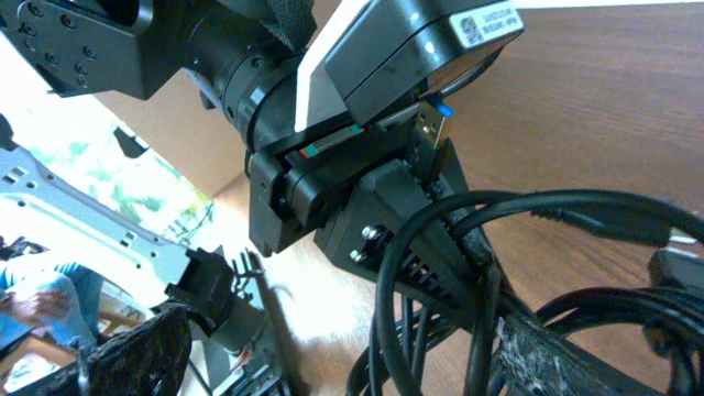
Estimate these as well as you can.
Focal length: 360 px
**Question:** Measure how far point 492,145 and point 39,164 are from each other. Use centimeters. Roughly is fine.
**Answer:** around 54 centimeters

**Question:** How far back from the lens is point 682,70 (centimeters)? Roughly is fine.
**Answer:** around 43 centimeters

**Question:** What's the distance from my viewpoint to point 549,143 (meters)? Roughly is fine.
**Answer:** around 0.47 meters

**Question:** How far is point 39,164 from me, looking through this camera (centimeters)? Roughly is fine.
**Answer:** around 33 centimeters

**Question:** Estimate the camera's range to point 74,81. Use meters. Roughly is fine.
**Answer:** around 0.17 meters

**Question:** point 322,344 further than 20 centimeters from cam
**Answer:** yes

